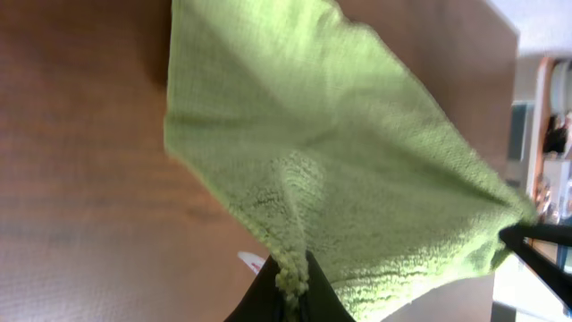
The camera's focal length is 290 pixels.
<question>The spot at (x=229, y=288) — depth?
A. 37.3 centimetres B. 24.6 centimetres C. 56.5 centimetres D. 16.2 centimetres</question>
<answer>B. 24.6 centimetres</answer>
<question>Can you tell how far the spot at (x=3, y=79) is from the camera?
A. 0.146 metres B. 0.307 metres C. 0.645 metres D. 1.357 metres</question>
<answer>A. 0.146 metres</answer>
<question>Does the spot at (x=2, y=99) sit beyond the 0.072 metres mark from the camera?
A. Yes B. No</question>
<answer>A. Yes</answer>
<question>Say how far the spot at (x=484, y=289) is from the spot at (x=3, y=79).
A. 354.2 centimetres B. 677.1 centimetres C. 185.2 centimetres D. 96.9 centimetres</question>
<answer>D. 96.9 centimetres</answer>
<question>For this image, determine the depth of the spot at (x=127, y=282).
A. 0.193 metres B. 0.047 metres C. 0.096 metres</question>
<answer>A. 0.193 metres</answer>
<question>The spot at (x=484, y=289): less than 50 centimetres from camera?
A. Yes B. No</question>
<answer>B. No</answer>
